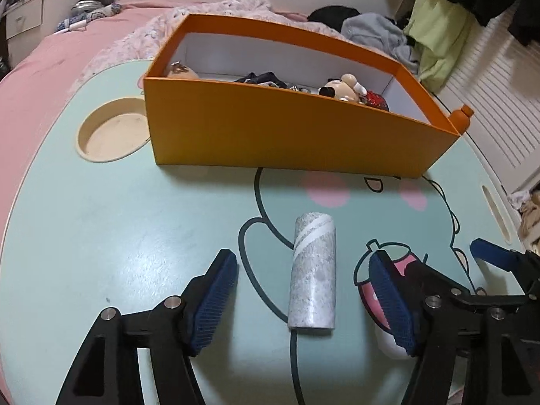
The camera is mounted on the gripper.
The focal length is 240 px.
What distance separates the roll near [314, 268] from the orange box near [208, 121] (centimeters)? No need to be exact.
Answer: Around 10 cm.
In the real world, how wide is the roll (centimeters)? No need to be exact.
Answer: Maybe 2 cm.
